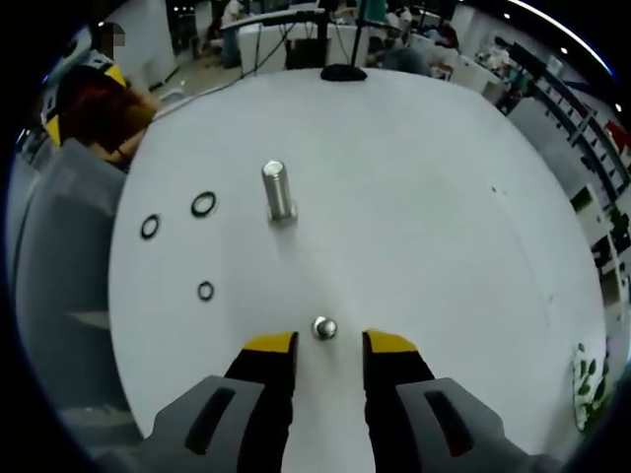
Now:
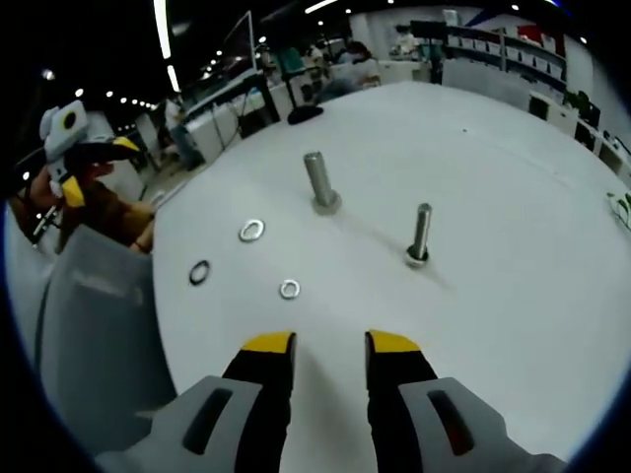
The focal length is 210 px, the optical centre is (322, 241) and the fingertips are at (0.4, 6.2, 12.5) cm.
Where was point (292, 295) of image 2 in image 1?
[208, 296]
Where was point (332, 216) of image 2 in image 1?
[281, 229]
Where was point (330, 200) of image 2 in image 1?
[285, 214]
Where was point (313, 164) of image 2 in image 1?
[272, 181]
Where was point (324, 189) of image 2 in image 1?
[281, 202]
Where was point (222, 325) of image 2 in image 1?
[151, 293]
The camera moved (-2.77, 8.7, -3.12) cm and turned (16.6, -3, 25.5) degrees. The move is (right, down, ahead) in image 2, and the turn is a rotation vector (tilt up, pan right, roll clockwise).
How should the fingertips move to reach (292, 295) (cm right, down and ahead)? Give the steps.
Same point in image 1: (208, 296)
Lens distortion: too large to triangulate
Estimated depth ~ 17.0 cm
Right of the camera ~ -2.5 cm
Down from the camera ~ 4.6 cm
Offset = (right, down, depth) - fingertips = (-2.5, 4.6, 17.0) - (0.4, 6.2, 12.5) = (-2.9, -1.6, 4.5) cm
Between the fingers? no
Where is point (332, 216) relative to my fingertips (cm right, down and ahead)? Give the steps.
Same point in image 1: (281, 229)
Lens distortion: small
With the camera's turn undone = (281, 229) rotated by (-16.6, 3, -25.5) degrees = (303, 306)
Parallax in y = 306 - 216 = 90 px
Pixels from centre = 306 - 241 = 65 px
Depth = (focal length * move down - pixels from centre * move ahead) / parallax = (210 * 8.7 - 65 * (-3.12)) / 90 = (1827 - (-202.8)) / 90 = 2029.8 / 90 = 22.6 cm
Right of the camera = (x - centre x) * depth / focal length = (332 - 322) * 22.6 / 210 = 1.1 cm
Down from the camera = (y - centre y) * depth / focal length = (216 - 241) * 22.6 / 210 = -2.7 cm
Offset = (right, down, depth) - fingertips = (1.1, -2.7, 22.6) - (0.4, 6.2, 12.5) = (0.7, -8.9, 10.1) cm
Between the fingers? no
